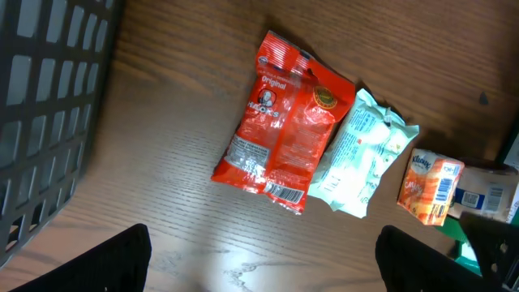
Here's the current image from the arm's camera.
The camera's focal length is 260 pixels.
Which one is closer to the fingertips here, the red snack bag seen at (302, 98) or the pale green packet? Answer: red snack bag
